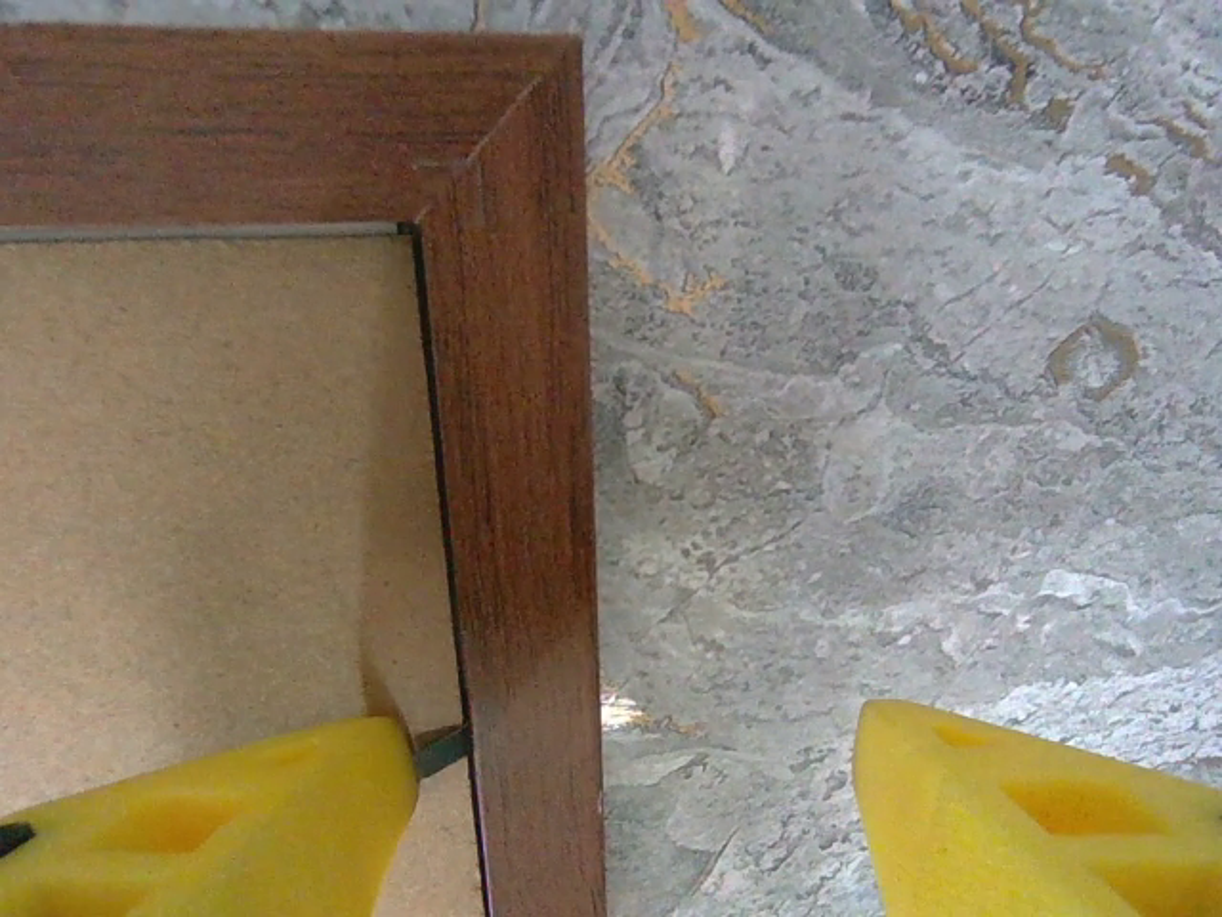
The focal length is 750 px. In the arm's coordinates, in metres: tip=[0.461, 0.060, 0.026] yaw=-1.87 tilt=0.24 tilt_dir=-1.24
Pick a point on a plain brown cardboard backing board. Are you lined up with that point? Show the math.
Plain brown cardboard backing board: pixel (218, 476)
Where the gripper would land: (604, 688)
Error right in the picture ≈ -0.042 m
Error up in the picture ≈ 0.037 m
Picture right, in the arm's axes = (cos(yaw), sin(yaw)) = (cos(-1.87), sin(-1.87)) = (-0.295, -0.956)
Picture up, in the arm's axes = (-sin(yaw), cos(yaw)) = (0.956, -0.295)
Move = error right × picture right + error up × picture up = -0.042 × (-0.295, -0.956) + 0.037 × (0.956, -0.295) = (0.048, 0.029) m
Goal = tip + move = (0.461, 0.060) + (0.048, 0.029) = (0.509, 0.089) m
Length of the move = √(0.048² + 0.029²) = 0.056 m
Lined up (within 0.02 m)? 0.056 ≥ 0.02, so no
